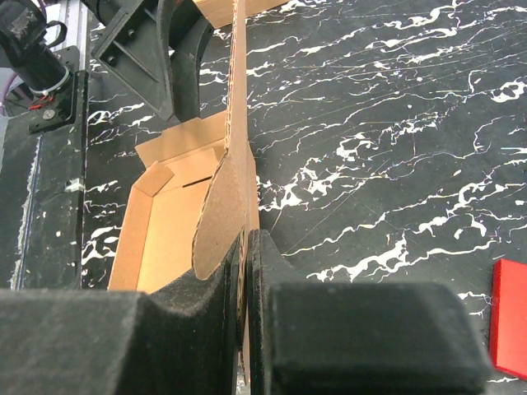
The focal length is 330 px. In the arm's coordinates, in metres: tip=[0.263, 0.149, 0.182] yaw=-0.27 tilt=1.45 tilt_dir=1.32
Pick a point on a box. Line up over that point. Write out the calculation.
Box: pixel (193, 201)
Where the gripper would land: (283, 318)
Gap right in the picture ≈ -0.089 m
Gap up in the picture ≈ 0.121 m
Picture right, in the arm's axes = (cos(yaw), sin(yaw)) = (cos(-0.27), sin(-0.27)) = (0.964, -0.267)
Picture up, in the arm's axes = (-sin(yaw), cos(yaw)) = (0.267, 0.964)
Move = gap right · picture right + gap up · picture up = -0.089 · (0.964, -0.267) + 0.121 · (0.267, 0.964) = (-0.053, 0.140) m
Target = tip + move = (0.263, 0.149) + (-0.053, 0.140) = (0.210, 0.289) m
Length of the move = √((-0.053)² + 0.140²) = 0.150 m
Already lined up (within 0.02 m)? 0.150 ≥ 0.02, so no
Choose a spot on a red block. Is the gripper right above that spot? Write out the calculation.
Red block: pixel (507, 345)
Where the gripper would land: (283, 318)
Gap right in the picture ≈ 0.167 m
Gap up in the picture ≈ -0.031 m
Picture right, in the arm's axes = (cos(yaw), sin(yaw)) = (cos(-0.27), sin(-0.27)) = (0.964, -0.267)
Picture up, in the arm's axes = (-sin(yaw), cos(yaw)) = (0.267, 0.964)
Move = gap right · picture right + gap up · picture up = 0.167 · (0.964, -0.267) + (-0.031) · (0.267, 0.964) = (0.153, -0.074) m
Target = tip + move = (0.263, 0.149) + (0.153, -0.074) = (0.416, 0.075) m
Length of the move = √(0.153² + (-0.074)²) = 0.170 m
Lined up (within 0.02 m)? 0.170 ≥ 0.02, so no
